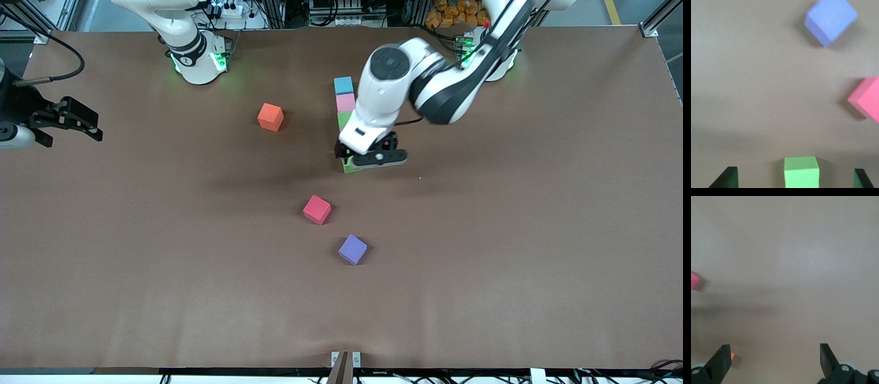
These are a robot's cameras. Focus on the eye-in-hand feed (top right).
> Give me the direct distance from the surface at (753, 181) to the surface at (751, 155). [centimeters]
5.3
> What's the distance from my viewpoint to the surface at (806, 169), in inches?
12.6
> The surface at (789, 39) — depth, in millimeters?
374
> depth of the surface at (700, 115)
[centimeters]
38.4
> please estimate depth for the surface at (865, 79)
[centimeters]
37.1
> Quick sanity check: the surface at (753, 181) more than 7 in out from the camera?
Yep
